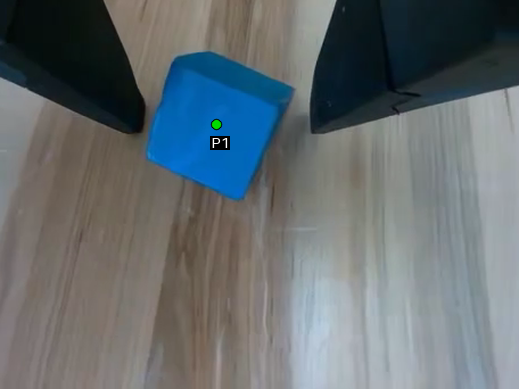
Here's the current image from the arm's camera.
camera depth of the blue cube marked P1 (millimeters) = 87
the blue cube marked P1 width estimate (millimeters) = 27
